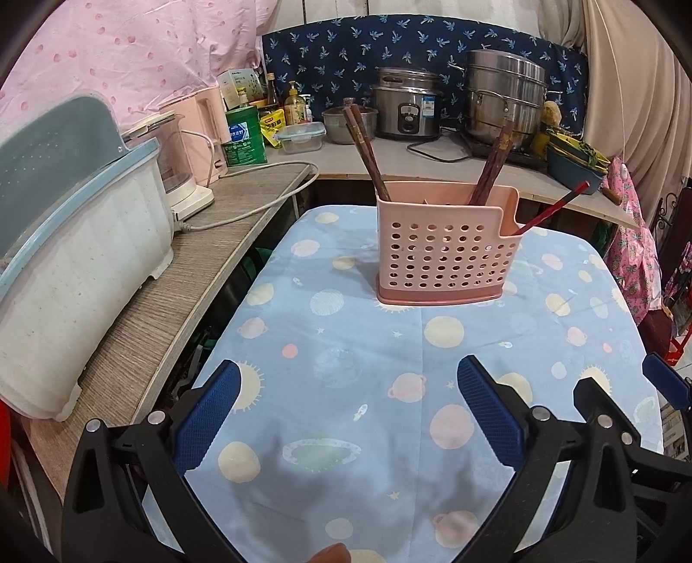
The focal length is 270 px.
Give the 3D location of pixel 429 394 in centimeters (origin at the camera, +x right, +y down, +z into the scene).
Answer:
(8.7, 12.0, 25.3)

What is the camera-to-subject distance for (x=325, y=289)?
37.8 cm

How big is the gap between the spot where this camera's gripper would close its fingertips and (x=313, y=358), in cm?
18.1

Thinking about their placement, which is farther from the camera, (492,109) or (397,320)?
(492,109)

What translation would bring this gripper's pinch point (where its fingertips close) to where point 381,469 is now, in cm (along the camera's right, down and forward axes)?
(3.2, 14.2, 7.2)

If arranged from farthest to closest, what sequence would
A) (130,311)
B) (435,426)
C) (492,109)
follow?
1. (492,109)
2. (130,311)
3. (435,426)

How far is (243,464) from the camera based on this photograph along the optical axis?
0.21 meters

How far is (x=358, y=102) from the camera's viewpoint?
3.200 ft

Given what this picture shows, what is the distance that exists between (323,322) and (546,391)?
29.5 centimetres

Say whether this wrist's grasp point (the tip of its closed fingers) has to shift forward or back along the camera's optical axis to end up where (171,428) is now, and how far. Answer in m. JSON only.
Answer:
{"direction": "back", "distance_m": 0.071}

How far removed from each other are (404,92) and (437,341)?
0.77 m

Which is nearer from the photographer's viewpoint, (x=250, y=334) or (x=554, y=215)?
(x=250, y=334)

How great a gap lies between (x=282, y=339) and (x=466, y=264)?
0.24 m

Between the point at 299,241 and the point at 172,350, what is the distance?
29.0cm

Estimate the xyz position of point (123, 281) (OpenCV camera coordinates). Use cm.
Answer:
(-27.7, 0.1, 24.3)

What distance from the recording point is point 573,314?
0.967 ft

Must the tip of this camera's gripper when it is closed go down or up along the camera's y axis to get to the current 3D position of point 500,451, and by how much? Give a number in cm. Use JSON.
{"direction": "down", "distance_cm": 2.2}

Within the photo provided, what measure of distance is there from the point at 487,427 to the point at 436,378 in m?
0.20

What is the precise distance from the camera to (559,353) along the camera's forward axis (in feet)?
0.84

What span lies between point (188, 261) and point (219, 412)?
0.33 metres

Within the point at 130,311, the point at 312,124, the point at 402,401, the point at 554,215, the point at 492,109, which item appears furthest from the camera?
the point at 312,124

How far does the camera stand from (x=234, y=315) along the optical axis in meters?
0.35

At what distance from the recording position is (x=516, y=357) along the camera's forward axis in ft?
0.88

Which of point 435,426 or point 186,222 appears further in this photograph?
point 186,222

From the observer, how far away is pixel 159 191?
0.917 ft

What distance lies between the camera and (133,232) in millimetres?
245

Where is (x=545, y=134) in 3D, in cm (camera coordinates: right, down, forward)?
(70.8, -52.1, 64.0)
